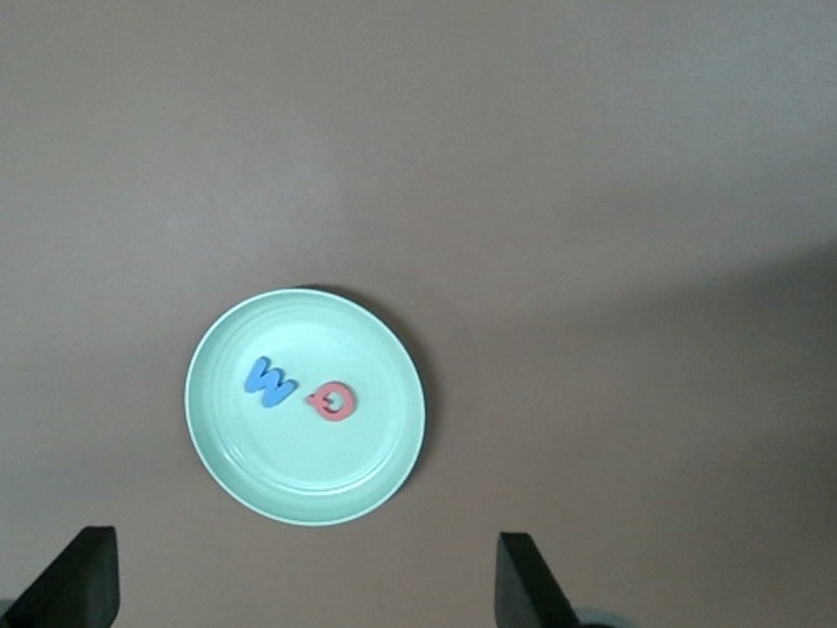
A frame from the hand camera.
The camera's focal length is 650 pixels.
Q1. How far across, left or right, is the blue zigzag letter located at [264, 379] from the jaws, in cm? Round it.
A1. 6 cm left

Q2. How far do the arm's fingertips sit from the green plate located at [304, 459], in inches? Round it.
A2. 15 in

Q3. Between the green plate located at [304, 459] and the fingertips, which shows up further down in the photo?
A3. the fingertips

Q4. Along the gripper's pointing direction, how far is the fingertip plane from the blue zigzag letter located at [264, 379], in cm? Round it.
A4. 38 cm

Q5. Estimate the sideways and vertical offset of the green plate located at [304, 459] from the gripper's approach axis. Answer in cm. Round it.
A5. 3 cm left, 9 cm down

